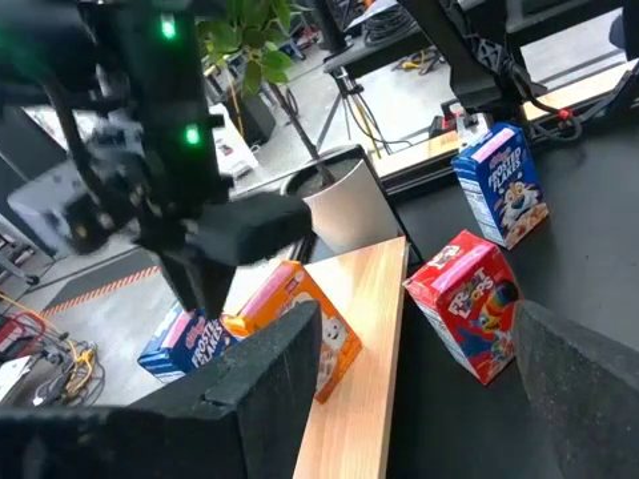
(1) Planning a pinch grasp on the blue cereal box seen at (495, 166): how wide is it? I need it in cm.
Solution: 8.0 cm
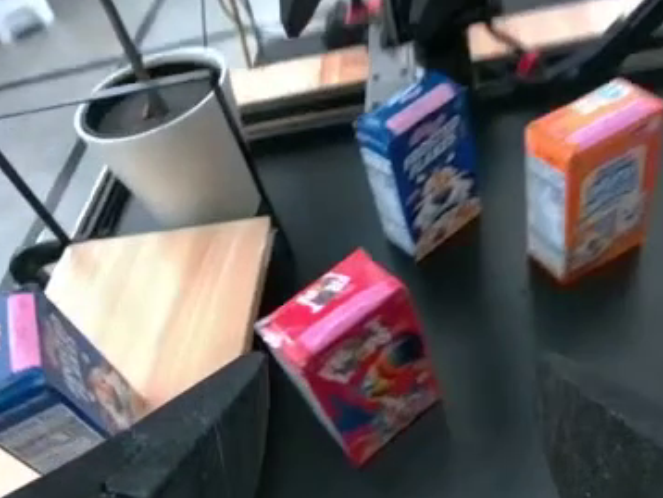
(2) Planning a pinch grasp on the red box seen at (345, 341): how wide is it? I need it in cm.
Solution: 7.3 cm
